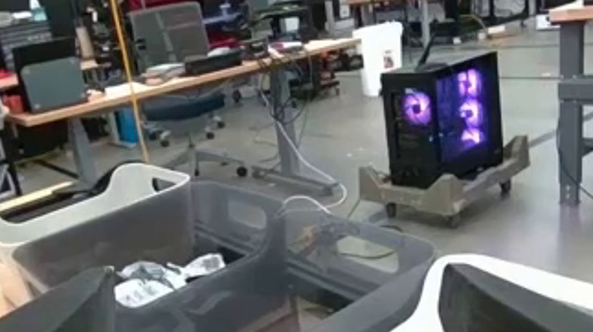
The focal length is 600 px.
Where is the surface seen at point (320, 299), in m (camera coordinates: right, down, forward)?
(0.016, 0.102, 0.457)

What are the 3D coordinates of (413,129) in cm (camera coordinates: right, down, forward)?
(45.0, -14.2, 243.7)

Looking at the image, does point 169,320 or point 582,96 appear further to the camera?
point 582,96

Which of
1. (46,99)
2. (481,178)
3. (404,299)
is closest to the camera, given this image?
(404,299)

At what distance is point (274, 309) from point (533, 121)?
3.14 m

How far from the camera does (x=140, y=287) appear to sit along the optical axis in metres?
0.46

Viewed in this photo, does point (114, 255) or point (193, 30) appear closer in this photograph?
point (114, 255)

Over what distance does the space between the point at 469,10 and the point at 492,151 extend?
94.09 inches

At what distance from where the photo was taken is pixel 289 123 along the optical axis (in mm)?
2945

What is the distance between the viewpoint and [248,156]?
3.35m

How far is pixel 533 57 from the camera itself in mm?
4421

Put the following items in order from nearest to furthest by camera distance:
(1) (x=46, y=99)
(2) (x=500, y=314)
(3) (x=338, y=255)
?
(2) (x=500, y=314), (3) (x=338, y=255), (1) (x=46, y=99)

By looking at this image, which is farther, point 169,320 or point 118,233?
point 118,233

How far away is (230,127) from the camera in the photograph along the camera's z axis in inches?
154.97

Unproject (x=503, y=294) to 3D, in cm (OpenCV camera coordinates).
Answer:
(3.0, 1.9, 9.3)

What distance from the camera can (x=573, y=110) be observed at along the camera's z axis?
250.8cm

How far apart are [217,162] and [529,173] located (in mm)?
1558

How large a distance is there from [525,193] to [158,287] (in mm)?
2424

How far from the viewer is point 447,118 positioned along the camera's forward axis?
2414 millimetres

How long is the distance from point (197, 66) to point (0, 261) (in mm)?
2017

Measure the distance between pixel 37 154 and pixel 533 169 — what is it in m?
2.46

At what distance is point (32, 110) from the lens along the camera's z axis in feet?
6.32

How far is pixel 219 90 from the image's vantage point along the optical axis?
2778 millimetres
